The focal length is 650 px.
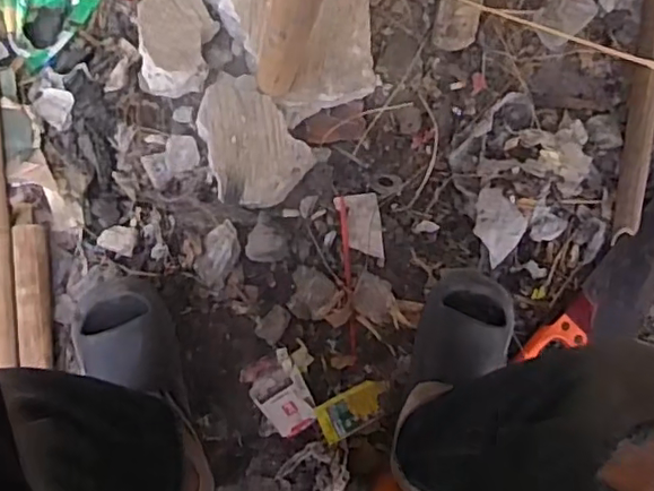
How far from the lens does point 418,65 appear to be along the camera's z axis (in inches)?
33.77

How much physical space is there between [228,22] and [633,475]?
698 mm

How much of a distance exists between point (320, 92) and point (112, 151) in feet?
0.924

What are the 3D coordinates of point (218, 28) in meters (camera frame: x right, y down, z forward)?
(-0.140, -0.280, 0.837)

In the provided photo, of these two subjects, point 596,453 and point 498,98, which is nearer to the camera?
point 596,453

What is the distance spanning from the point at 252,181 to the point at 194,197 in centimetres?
8.1

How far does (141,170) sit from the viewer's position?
2.783 feet

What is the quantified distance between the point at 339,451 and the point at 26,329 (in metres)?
0.425

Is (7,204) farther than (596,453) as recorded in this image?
Yes

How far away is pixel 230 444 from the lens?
84.6cm

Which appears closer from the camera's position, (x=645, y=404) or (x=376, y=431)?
(x=645, y=404)

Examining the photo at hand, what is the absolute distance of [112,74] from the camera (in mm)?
849

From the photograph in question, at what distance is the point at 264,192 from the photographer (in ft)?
2.658

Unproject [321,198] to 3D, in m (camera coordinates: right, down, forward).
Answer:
(-0.008, -0.062, 0.855)

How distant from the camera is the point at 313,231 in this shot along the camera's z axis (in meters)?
0.866

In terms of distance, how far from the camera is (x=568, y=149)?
850 mm

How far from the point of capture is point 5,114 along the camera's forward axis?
2.738ft

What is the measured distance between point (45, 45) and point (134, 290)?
358mm

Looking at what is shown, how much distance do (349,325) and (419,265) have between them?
0.123m

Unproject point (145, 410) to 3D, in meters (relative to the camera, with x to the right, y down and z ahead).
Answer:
(-0.188, 0.170, 0.669)

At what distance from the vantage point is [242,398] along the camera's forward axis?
2.806 ft
